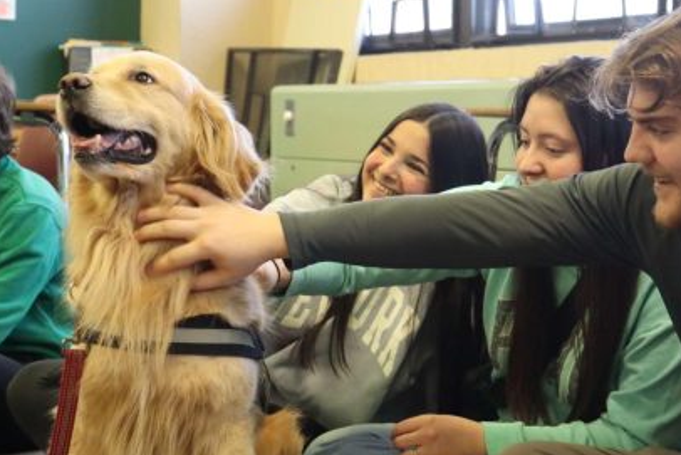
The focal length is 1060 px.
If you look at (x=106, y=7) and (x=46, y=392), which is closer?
(x=46, y=392)

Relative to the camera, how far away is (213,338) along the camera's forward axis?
1657mm

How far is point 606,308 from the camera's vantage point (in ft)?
5.50

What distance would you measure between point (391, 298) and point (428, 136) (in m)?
0.33

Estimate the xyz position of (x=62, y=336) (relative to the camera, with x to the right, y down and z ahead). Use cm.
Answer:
(-70, 28, 271)

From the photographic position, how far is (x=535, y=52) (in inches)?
178

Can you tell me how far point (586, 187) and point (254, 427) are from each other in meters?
0.65

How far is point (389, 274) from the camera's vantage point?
186cm

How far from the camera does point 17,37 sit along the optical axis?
18.9 ft

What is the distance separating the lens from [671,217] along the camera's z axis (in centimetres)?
132

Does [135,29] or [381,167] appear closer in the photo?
[381,167]

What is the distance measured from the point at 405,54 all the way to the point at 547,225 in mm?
3807

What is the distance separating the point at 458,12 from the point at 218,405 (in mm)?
3800

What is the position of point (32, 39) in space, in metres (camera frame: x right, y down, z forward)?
(-1.69, -1.03, 5.82)

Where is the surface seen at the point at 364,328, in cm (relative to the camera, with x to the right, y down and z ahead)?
(5, 20, 212)

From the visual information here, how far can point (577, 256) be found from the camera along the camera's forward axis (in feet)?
5.01

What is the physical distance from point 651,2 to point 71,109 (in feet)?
10.5

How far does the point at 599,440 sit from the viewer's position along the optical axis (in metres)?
1.60

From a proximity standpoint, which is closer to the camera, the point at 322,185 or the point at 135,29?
the point at 322,185

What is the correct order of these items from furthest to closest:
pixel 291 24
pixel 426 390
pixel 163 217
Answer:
1. pixel 291 24
2. pixel 426 390
3. pixel 163 217

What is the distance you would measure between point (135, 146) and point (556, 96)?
706mm

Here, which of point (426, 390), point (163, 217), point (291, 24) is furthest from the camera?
point (291, 24)

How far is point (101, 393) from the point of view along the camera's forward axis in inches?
65.9
